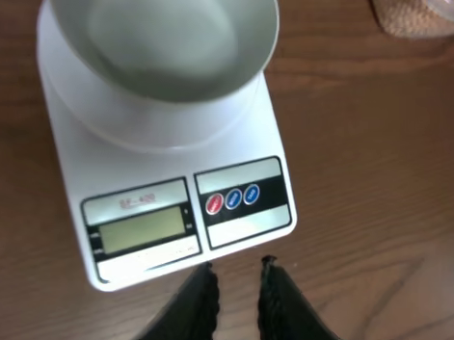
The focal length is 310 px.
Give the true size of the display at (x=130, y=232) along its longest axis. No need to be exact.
5 cm.
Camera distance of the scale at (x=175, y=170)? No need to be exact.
21 cm.
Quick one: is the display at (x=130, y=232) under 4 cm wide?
Yes.
